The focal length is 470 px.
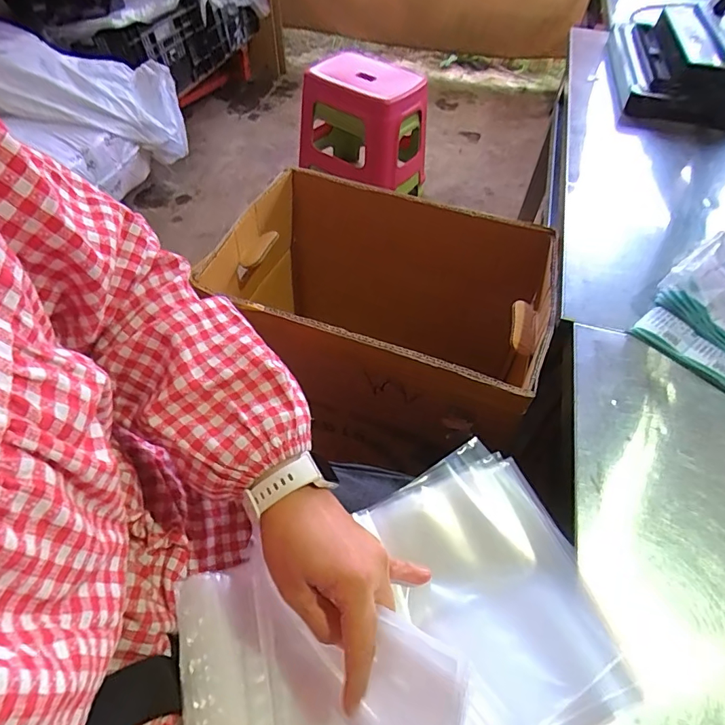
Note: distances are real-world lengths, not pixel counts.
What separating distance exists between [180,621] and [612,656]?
0.929ft

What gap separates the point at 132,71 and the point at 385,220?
3.243ft

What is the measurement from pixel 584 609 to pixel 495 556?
64 millimetres

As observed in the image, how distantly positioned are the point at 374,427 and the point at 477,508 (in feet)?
0.902

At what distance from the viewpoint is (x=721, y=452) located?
0.409 meters

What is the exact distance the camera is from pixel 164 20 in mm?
1418

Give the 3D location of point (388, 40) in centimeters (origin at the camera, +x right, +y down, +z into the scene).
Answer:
(12.3, -151.7, 220.1)

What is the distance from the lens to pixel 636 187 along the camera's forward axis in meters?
0.911

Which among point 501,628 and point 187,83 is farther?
point 187,83

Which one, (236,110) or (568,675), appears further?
(236,110)

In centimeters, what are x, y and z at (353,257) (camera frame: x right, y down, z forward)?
(-1.6, -18.2, 81.1)

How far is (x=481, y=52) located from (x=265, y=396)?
7.652 ft

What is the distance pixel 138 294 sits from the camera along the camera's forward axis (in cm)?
32.4

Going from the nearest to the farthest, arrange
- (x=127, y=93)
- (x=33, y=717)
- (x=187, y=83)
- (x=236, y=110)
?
(x=33, y=717), (x=127, y=93), (x=187, y=83), (x=236, y=110)

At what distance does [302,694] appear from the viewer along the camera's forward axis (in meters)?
0.304

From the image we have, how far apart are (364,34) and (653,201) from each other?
188.2cm

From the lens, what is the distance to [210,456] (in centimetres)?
28.4

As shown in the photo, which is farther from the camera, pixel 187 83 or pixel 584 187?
pixel 187 83

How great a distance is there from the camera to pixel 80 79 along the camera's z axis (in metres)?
1.151

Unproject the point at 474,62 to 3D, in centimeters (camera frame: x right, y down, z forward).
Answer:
(51.1, -136.2, 212.5)

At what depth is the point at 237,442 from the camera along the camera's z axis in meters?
0.286

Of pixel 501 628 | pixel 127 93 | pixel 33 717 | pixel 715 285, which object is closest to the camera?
pixel 33 717

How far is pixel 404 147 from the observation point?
1471mm
